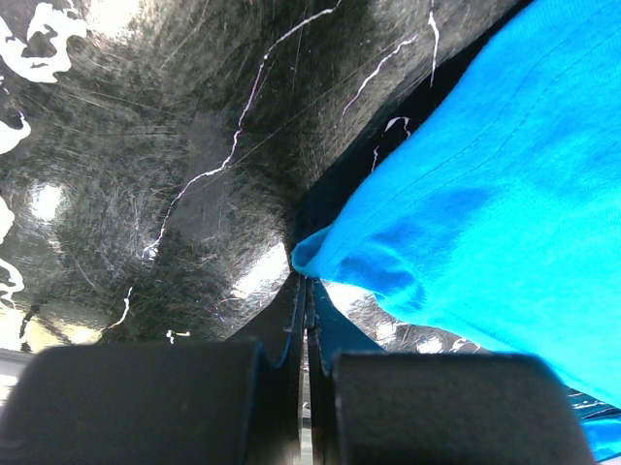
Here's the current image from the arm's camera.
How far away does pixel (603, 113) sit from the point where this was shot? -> approx. 95 mm
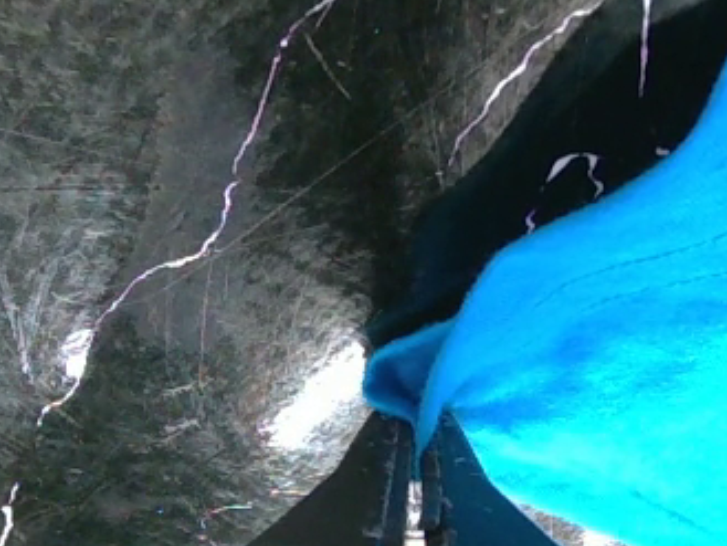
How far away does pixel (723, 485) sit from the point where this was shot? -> approx. 158 mm
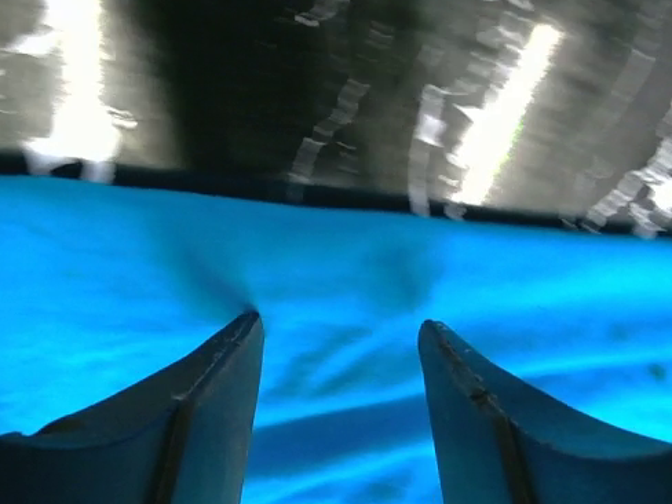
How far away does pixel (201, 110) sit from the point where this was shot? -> approx. 112 mm
